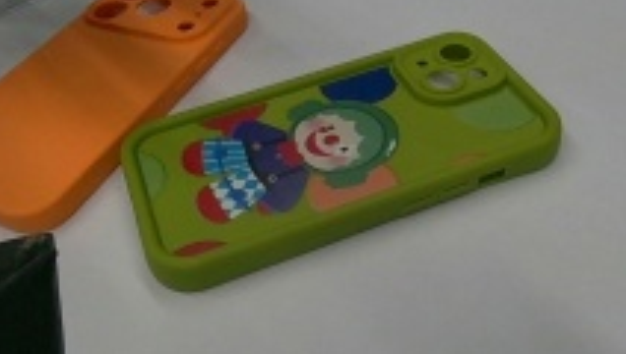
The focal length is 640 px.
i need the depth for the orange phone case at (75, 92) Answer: 0.267 metres
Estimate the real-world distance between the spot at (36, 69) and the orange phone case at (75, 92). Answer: 0.030 metres
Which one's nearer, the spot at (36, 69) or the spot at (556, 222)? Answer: the spot at (556, 222)
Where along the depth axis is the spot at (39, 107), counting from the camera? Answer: 0.262 metres
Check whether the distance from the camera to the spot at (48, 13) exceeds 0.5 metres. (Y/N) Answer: N
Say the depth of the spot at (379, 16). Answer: 0.309 metres
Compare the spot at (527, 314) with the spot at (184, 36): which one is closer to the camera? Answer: the spot at (527, 314)
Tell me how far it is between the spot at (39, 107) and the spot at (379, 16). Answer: 0.158 metres
